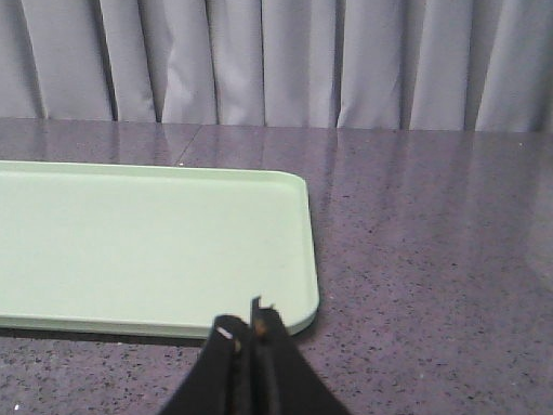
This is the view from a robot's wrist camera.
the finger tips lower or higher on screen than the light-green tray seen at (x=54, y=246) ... lower
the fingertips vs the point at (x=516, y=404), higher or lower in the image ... higher
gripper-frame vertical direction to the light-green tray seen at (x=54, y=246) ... down
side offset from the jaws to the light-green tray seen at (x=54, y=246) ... left: 5.3 in
